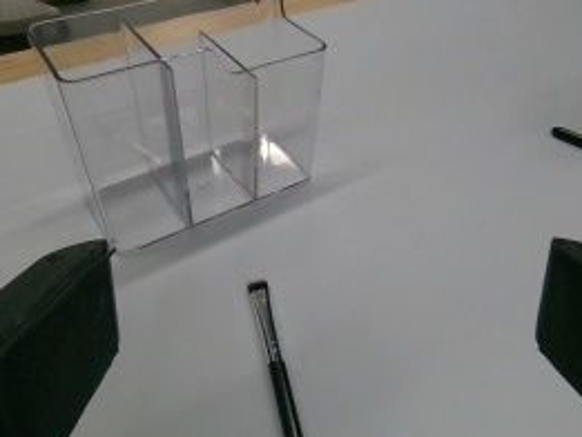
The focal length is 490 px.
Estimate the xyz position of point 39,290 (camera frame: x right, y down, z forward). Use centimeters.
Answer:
(-3.9, 1.1, 7.3)

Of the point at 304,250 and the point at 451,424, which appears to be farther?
the point at 304,250

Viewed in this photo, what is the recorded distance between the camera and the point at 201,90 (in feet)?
0.704

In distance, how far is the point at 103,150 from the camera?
0.677 feet

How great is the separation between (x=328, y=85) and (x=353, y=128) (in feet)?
0.195

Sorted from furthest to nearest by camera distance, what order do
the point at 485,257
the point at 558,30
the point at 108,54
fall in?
the point at 558,30 > the point at 485,257 > the point at 108,54

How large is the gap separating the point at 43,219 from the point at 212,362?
135 millimetres

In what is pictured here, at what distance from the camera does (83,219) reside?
269 millimetres

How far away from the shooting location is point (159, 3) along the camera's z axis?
243 mm

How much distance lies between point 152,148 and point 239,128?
45 mm

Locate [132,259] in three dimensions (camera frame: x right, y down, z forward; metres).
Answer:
(-0.083, 0.022, 0.250)

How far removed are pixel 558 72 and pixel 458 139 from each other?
15.4 centimetres

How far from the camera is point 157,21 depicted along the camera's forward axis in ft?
0.805

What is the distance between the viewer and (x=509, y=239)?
27.5cm

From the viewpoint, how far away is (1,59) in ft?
1.421

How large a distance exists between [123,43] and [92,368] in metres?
0.198

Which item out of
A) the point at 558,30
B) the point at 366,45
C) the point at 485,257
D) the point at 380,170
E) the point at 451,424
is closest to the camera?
the point at 451,424

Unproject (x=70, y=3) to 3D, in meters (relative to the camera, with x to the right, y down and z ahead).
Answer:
(-0.882, -0.858, 1.918)

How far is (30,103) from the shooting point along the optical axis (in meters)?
0.350

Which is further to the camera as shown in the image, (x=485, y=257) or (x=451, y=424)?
(x=485, y=257)

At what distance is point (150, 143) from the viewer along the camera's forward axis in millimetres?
218
